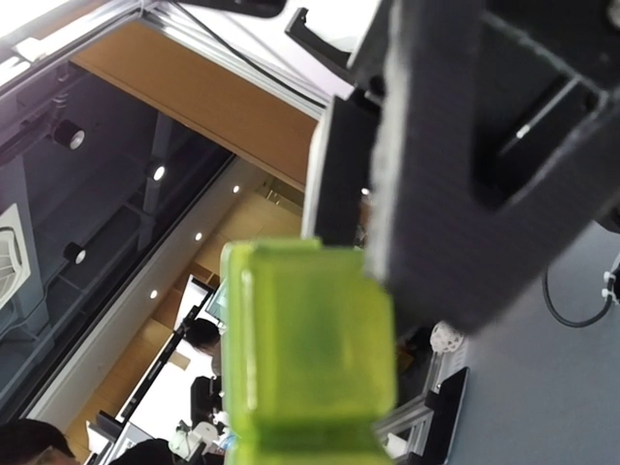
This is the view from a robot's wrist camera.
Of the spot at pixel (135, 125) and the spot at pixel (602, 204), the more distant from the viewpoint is the spot at pixel (135, 125).
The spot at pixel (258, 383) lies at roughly 6.4 centimetres from the camera.
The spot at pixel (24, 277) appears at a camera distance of 370.8 centimetres.
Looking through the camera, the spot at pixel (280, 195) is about 551.6 centimetres away.
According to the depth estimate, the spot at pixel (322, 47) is 43.4 centimetres from the camera.
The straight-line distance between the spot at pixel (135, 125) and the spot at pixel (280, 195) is 178.5 centimetres.
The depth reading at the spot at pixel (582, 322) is 50.8 centimetres.
